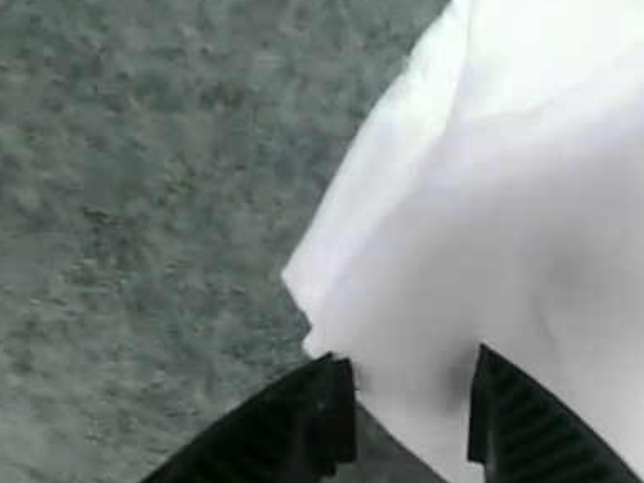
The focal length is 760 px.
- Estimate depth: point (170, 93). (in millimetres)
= 122
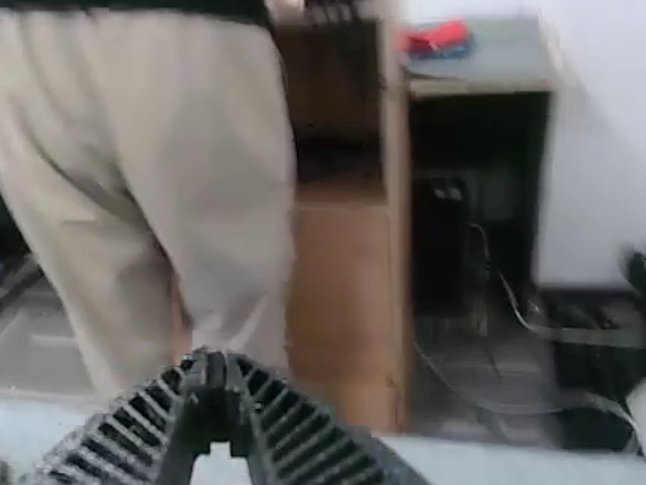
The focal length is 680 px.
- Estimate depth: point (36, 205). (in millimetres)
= 728
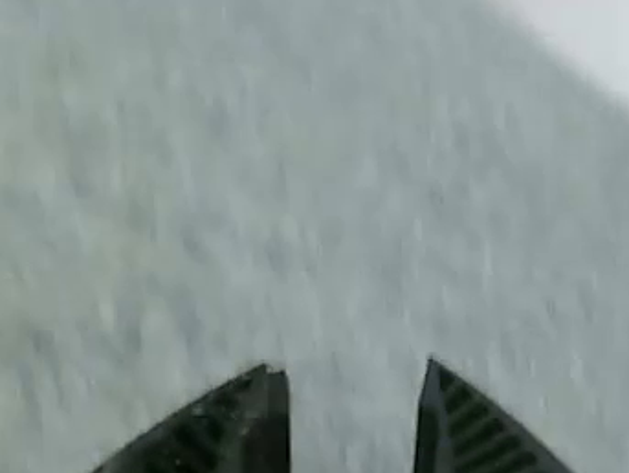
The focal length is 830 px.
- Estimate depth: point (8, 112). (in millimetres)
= 282
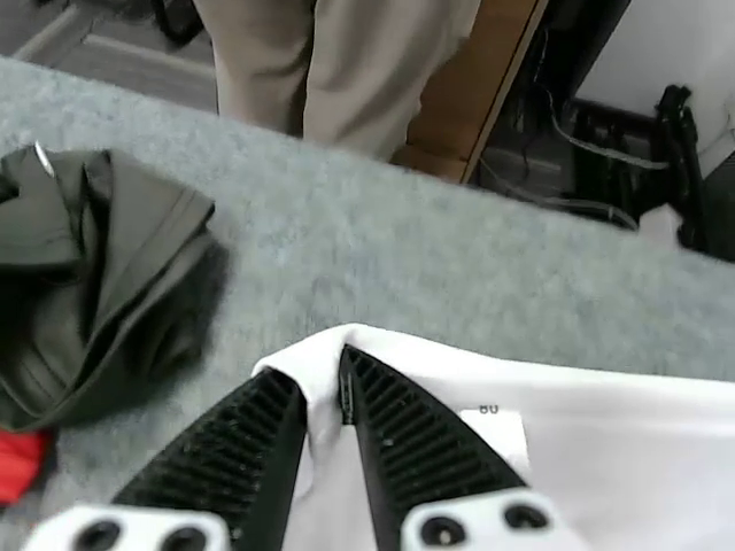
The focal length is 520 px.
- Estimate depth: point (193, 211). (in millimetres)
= 264
